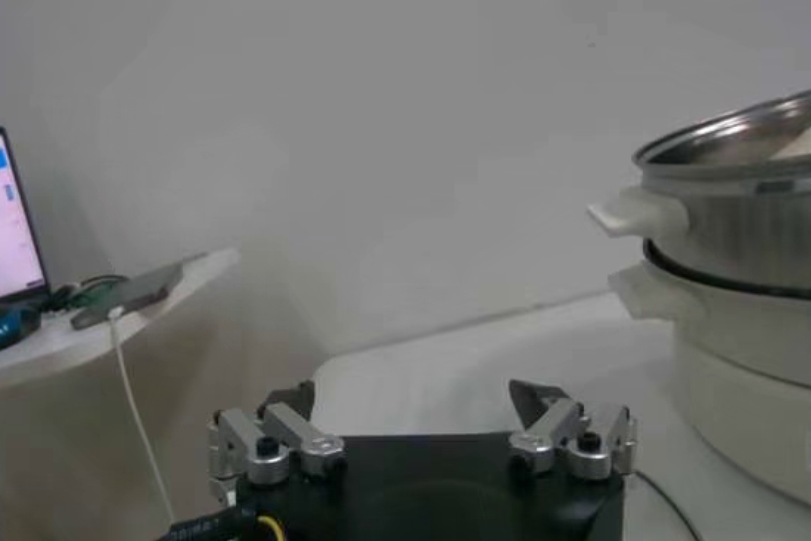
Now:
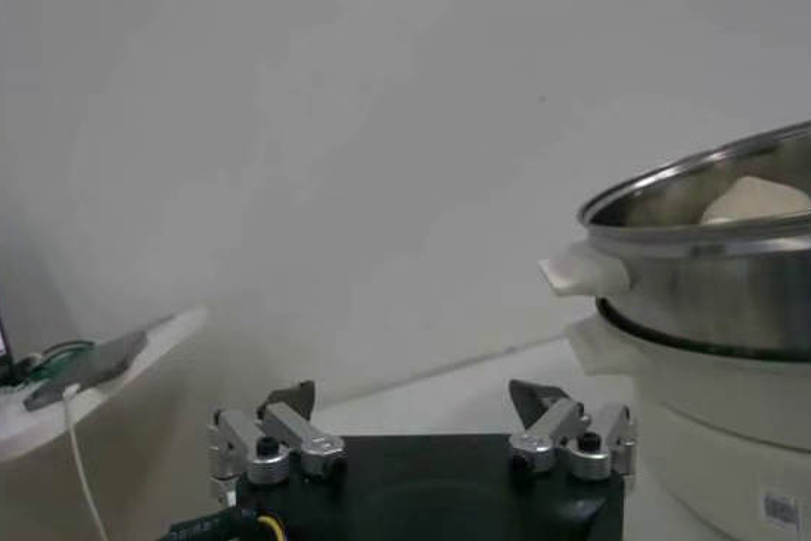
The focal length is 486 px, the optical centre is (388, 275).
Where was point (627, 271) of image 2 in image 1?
[686, 211]
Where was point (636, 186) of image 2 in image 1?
[697, 133]
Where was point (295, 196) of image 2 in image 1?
[330, 139]
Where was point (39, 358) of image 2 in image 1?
[77, 288]
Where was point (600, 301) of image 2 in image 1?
[649, 248]
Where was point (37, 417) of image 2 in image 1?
[84, 335]
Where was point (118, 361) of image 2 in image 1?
[159, 288]
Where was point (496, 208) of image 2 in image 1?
[535, 159]
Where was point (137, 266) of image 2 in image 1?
[170, 204]
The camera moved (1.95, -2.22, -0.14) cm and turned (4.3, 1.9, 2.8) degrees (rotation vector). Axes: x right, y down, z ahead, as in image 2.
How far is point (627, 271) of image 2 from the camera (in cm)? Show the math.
In image 1: (686, 211)
Lens distortion: small
Without the rotation = (686, 211) rotated by (-4.3, -1.9, -2.8) degrees = (660, 235)
Shift in y = 235 − 271 = -36 px
Pixels from centre = 235 − 275 = -40 px
Depth = (focal length × move down − pixels from centre × move ahead) / shift = (486 × (-2.22) − (-40) × (-0.14)) / (-36) = (-1078.92 − 5.6) / (-36) = -1084.52 / (-36) = 30.1 cm
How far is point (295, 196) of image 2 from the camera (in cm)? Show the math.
In image 1: (330, 139)
Lens distortion: small
Without the rotation = (330, 139) rotated by (-4.3, -1.9, -2.8) degrees = (309, 180)
Shift in y = 180 − 196 = -16 px
Pixels from centre = 180 − 275 = -95 px
Depth = (focal length × move down − pixels from centre × move ahead) / shift = (486 × (-2.22) − (-95) × (-0.14)) / (-16) = (-1078.92 − 13.3) / (-16) = -1092.22 / (-16) = 68.3 cm
